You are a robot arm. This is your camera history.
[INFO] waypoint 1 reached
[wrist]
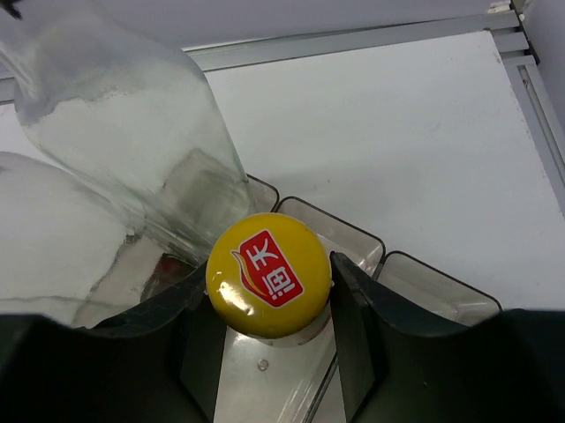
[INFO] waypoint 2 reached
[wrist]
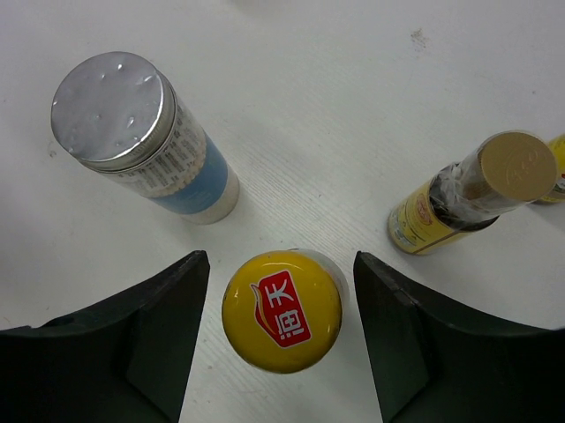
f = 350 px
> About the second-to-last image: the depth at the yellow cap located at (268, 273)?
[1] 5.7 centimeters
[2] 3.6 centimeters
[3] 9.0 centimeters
[3]
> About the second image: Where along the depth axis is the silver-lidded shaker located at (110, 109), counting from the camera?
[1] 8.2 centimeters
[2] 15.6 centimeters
[2]
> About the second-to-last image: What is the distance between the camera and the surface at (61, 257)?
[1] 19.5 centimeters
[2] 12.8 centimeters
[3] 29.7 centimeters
[3]
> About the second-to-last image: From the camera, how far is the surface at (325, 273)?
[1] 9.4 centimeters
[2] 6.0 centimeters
[1]
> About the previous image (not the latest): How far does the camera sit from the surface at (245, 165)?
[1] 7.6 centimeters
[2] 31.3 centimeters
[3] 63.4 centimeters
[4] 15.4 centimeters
[2]
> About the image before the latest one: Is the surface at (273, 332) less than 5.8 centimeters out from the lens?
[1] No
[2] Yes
[1]
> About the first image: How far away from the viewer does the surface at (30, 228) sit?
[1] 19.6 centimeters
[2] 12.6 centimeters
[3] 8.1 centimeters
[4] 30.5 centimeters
[4]
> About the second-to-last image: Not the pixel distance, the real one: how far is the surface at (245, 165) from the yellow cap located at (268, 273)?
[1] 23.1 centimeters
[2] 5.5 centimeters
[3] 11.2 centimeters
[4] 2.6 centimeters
[1]
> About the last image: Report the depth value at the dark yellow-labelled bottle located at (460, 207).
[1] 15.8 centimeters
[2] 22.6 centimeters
[1]
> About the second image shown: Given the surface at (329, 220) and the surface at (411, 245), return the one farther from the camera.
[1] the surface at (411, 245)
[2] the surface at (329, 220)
[2]
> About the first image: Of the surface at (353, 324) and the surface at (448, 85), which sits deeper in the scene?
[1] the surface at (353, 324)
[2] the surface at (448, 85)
[2]
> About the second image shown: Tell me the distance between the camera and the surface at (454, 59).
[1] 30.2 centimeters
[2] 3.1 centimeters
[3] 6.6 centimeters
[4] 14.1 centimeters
[1]
